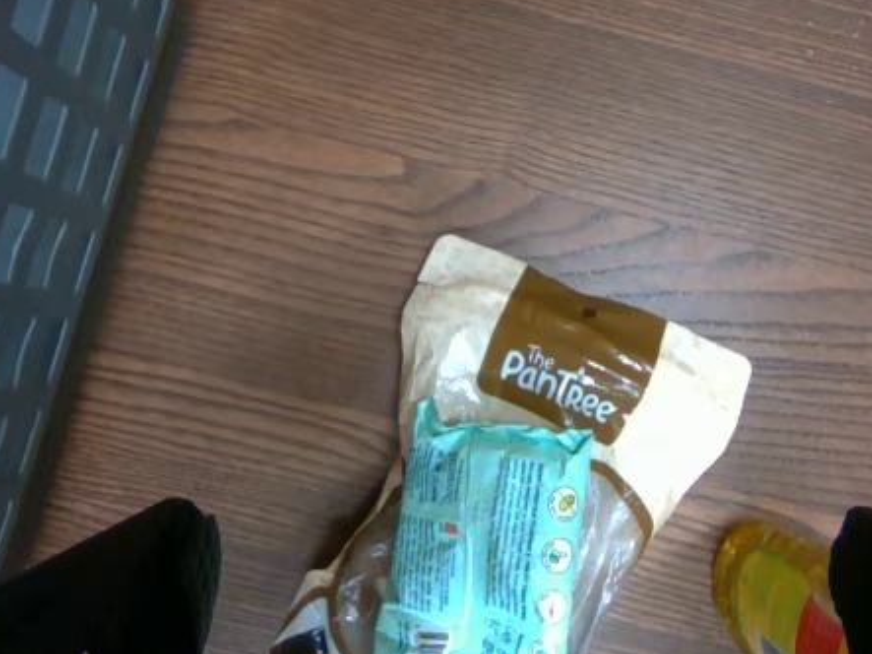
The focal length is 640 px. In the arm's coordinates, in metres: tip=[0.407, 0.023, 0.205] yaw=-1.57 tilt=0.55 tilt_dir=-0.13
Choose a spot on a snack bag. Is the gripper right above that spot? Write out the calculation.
Snack bag: at (532, 355)
Spot straight below the gripper: (480, 434)
Error right in the picture ≈ 0.022 m
Error up in the picture ≈ 0.031 m
Picture right, in the arm's axes = (cos(yaw), sin(yaw)) = (cos(-1.57), sin(-1.57)) = (0.001, -1.000)
Picture up, in the arm's axes = (-sin(yaw), cos(yaw)) = (1.000, 0.001)
Move = error right · picture right + error up · picture up = 0.022 · (0.001, -1.000) + 0.031 · (1.000, 0.001) = (0.031, -0.022) m
New position = tip + move = (0.407, 0.023) + (0.031, -0.022) = (0.438, 0.001) m
Distance to move = √(0.031² + (-0.022)²) = 0.038 m
Lined up (within 0.02 m)? 0.038 ≥ 0.02, so no
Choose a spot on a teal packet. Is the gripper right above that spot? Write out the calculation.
Teal packet: at (487, 558)
Spot straight below the gripper: (480, 434)
Error right in the picture ≈ 0.003 m
Error up in the picture ≈ -0.047 m
Picture right, in the arm's axes = (cos(yaw), sin(yaw)) = (cos(-1.57), sin(-1.57)) = (0.001, -1.000)
Picture up, in the arm's axes = (-sin(yaw), cos(yaw)) = (1.000, 0.001)
Move = error right · picture right + error up · picture up = 0.003 · (0.001, -1.000) + (-0.047) · (1.000, 0.001) = (-0.047, -0.003) m
New position = tip + move = (0.407, 0.023) + (-0.047, -0.003) = (0.360, 0.020) m
Distance to move = √((-0.047)² + (-0.003)²) = 0.047 m
Lined up (within 0.02 m)? 0.047 ≥ 0.02, so no
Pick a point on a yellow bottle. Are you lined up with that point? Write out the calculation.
Yellow bottle: at (772, 591)
Spot straight below the gripper: (480, 434)
Error right in the picture ≈ 0.118 m
Error up in the picture ≈ -0.063 m
Picture right, in the arm's axes = (cos(yaw), sin(yaw)) = (cos(-1.57), sin(-1.57)) = (0.001, -1.000)
Picture up, in the arm's axes = (-sin(yaw), cos(yaw)) = (1.000, 0.001)
Move = error right · picture right + error up · picture up = 0.118 · (0.001, -1.000) + (-0.063) · (1.000, 0.001) = (-0.063, -0.118) m
New position = tip + move = (0.407, 0.023) + (-0.063, -0.118) = (0.344, -0.095) m
Distance to move = √((-0.063)² + (-0.118)²) = 0.134 m
Lined up (within 0.02 m)? 0.134 ≥ 0.02, so no
